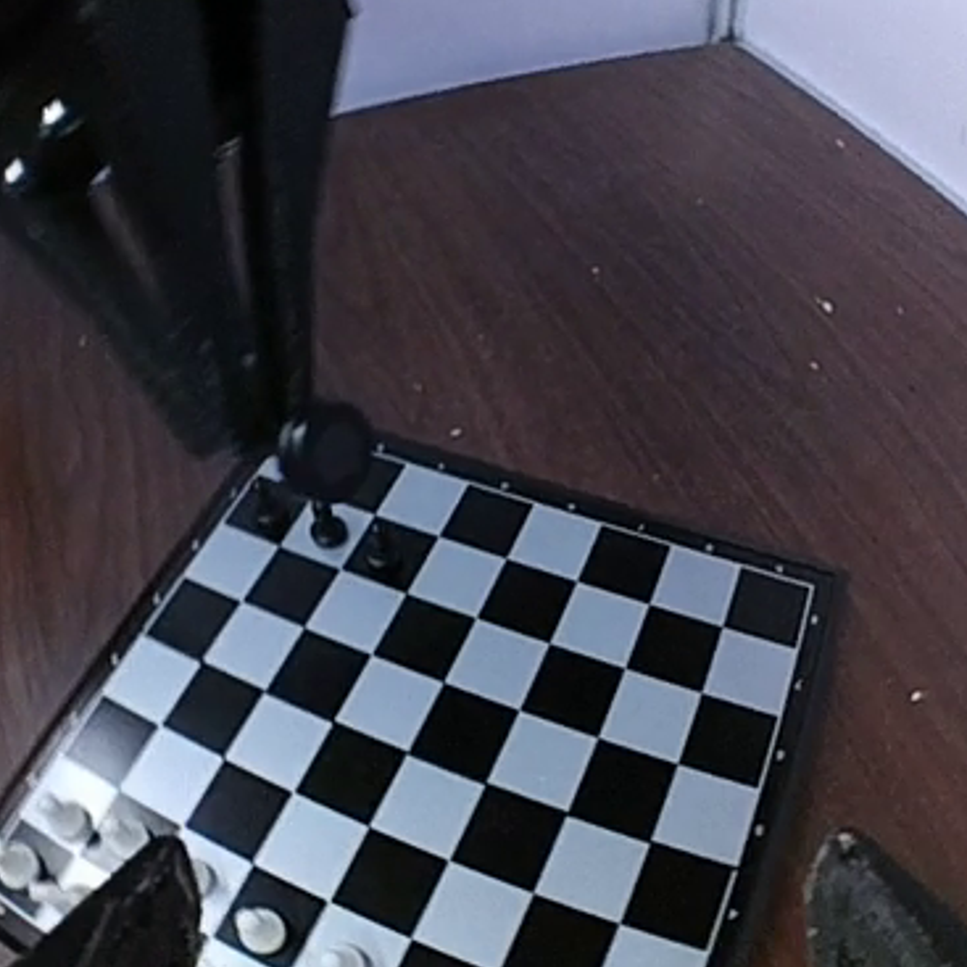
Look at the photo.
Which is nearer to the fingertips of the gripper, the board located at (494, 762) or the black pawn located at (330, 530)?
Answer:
the board
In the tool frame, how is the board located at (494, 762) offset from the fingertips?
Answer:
0.2 cm left, 15.5 cm down and 17.1 cm forward
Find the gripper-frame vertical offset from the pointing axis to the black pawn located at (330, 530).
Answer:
11.3 cm down
